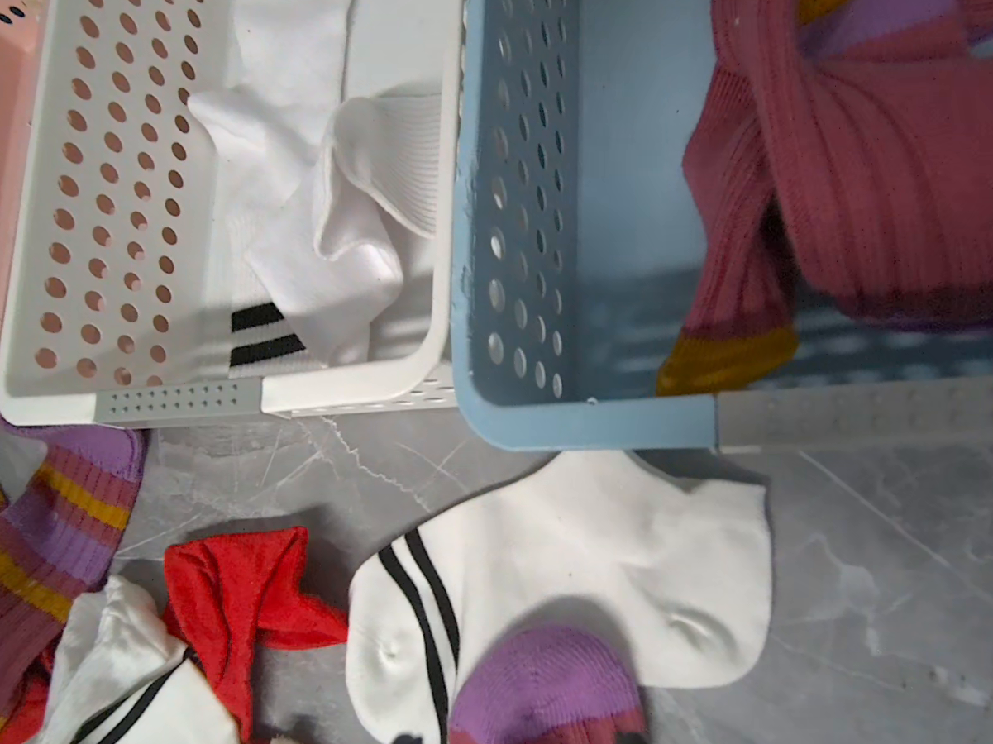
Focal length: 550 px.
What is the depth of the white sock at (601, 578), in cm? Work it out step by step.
Real size ≈ 16.8 cm
Opposite edges: (349, 634), (770, 541)
Size in the image = √((770 − 349)² + (634 − 541)²) = 431 px
Distance = focal length × real size / size in the image = 550 × 16.8 / 431 = 21.4 cm
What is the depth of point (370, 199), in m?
0.234
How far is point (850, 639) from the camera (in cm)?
17.9
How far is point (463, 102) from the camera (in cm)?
15.7
